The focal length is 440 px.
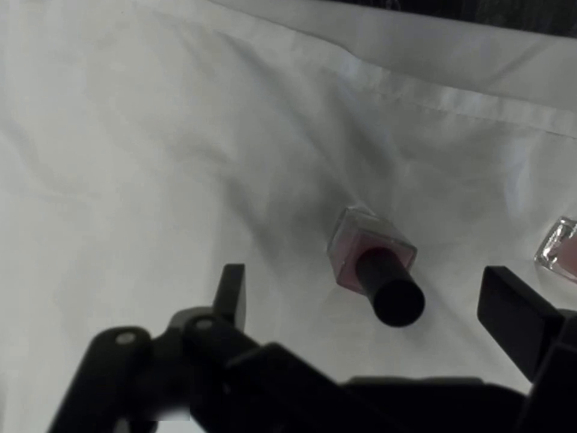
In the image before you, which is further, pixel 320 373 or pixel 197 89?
pixel 197 89

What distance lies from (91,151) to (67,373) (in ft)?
0.399

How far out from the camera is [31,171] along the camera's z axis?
216mm

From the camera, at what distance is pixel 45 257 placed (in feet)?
0.739

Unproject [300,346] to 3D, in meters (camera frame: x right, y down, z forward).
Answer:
(0.006, 0.069, 0.235)

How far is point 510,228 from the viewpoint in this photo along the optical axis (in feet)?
0.734

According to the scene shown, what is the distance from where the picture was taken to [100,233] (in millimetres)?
223

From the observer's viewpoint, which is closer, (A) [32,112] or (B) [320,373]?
(B) [320,373]

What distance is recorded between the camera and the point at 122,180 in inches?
8.58

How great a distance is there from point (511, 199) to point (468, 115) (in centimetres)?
4.8

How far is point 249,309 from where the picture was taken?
23.1 cm

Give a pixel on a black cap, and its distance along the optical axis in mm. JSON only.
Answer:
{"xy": [374, 264], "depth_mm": 167}

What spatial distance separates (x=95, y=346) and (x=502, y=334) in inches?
4.84

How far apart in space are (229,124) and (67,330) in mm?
139

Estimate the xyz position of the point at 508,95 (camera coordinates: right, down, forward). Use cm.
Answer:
(10.5, -5.7, 21.2)

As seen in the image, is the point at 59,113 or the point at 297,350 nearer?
the point at 59,113

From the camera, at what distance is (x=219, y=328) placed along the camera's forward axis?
4.45 inches

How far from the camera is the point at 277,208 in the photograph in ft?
0.725
